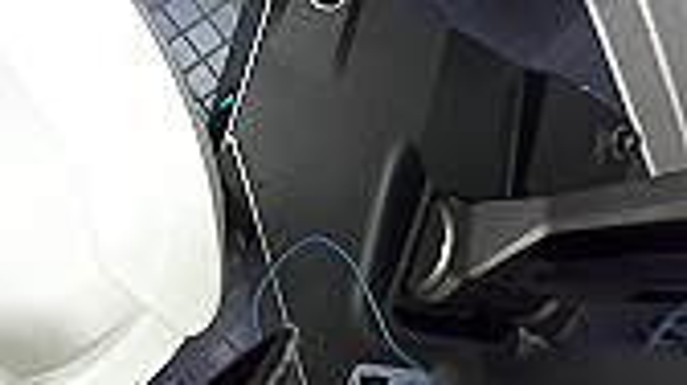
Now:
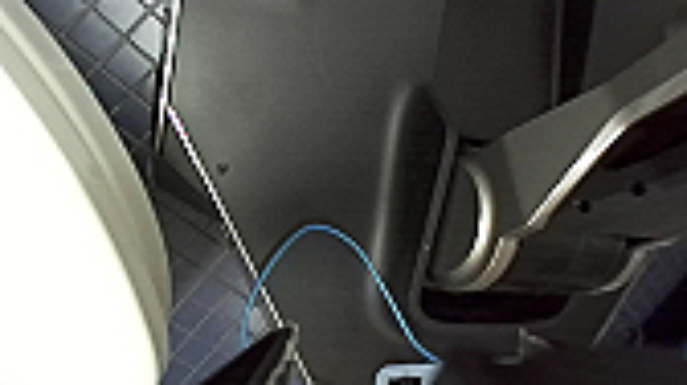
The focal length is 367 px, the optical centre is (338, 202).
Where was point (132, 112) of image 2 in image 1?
hidden
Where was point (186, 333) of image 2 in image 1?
hidden
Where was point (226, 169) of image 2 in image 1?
[263, 185]
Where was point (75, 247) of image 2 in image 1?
[193, 209]
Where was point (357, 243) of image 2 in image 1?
[349, 256]
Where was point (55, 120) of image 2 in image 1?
[199, 133]
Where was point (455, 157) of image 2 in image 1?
[431, 200]
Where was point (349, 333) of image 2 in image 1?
[335, 328]
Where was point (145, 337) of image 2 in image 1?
[218, 276]
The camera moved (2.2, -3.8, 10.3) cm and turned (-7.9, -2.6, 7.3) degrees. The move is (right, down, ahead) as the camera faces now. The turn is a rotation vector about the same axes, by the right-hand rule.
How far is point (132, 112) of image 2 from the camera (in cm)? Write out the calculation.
Same point in image 1: hidden, so can't triangulate
Depth ≈ 53.7 cm
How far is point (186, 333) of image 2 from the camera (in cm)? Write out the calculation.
Same point in image 1: hidden, so can't triangulate
Depth ≈ 63.7 cm
